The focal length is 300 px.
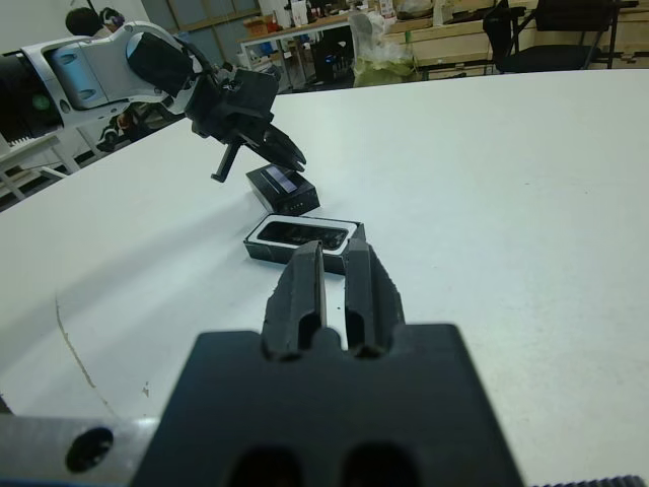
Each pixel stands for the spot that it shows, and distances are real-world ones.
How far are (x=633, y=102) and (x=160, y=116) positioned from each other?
2.361 meters

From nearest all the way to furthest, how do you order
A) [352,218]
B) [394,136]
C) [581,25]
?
[352,218], [394,136], [581,25]

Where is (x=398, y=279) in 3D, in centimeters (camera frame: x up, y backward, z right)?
(-1.5, -23.9, 5.0)

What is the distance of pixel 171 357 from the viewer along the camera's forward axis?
224mm

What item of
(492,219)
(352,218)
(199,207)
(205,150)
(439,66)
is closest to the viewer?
(492,219)

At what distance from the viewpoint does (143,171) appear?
56.1 centimetres

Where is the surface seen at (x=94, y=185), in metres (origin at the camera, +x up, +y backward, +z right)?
(0.142, -0.564, -0.454)

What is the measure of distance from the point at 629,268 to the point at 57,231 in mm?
659

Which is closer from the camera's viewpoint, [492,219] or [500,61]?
[492,219]

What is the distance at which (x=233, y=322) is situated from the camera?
0.238 meters

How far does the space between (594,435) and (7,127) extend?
436 millimetres

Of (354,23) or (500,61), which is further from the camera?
(354,23)

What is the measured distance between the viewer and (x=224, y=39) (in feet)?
13.727

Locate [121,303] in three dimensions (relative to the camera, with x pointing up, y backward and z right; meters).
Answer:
(-0.041, -0.283, -0.202)

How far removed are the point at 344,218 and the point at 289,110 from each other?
1.625 feet

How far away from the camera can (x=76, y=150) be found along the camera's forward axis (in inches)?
94.45

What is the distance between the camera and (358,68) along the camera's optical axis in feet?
8.019

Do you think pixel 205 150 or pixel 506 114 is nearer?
pixel 506 114

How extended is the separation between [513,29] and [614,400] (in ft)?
8.299

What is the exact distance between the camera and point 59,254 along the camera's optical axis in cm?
38.5

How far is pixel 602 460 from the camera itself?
13.2 centimetres

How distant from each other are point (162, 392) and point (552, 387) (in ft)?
0.780

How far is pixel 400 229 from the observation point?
0.286 metres
